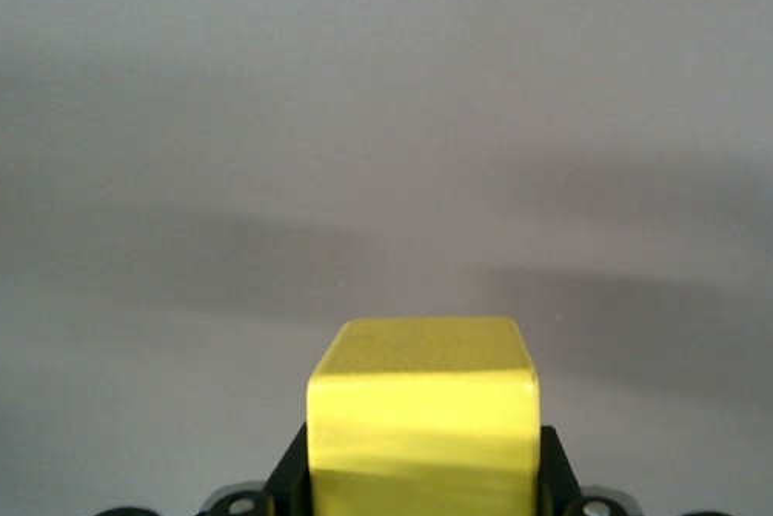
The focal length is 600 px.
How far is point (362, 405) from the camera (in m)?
0.13
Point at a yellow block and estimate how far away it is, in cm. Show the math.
Location: (424, 418)
Edges: (309, 455), (537, 447)
Apparent span = sqrt((537 - 309)^2 + (455 - 447)^2) = 228 px
True span: about 4.9 cm
Depth = focal length * true span / apparent span = 600 * 4.9 / 228 = 12.9 cm
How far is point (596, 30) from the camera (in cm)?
26.4
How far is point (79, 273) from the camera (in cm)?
31.8
